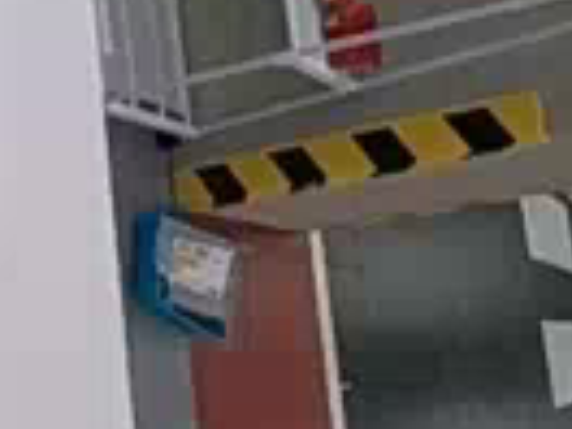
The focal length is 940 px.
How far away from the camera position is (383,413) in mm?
3466

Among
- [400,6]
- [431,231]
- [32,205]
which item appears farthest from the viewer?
[431,231]

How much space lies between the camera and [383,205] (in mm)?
2547

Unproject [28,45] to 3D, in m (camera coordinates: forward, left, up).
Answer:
(0.437, 0.122, 0.082)

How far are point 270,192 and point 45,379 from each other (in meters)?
1.791

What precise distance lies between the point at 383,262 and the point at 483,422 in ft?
4.452

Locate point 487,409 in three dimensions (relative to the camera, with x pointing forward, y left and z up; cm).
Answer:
(482.6, -91.5, -93.1)

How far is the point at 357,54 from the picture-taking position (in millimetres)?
1859

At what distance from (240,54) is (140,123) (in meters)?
0.327

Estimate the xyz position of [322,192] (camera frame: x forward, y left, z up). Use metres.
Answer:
(2.230, -0.072, 0.049)

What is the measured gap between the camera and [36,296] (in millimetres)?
412

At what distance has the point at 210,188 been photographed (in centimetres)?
223.2

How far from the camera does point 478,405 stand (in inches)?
183.94

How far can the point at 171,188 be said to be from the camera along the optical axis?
7.357 ft

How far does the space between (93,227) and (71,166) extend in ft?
0.106

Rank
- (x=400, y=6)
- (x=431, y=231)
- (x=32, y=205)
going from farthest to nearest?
(x=431, y=231), (x=400, y=6), (x=32, y=205)

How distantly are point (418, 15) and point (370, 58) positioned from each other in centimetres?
23.9

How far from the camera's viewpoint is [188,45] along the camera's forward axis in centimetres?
226.8

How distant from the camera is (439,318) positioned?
14.211 ft

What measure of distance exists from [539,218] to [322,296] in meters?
4.229

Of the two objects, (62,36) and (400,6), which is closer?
(62,36)

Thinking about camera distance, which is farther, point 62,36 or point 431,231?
point 431,231
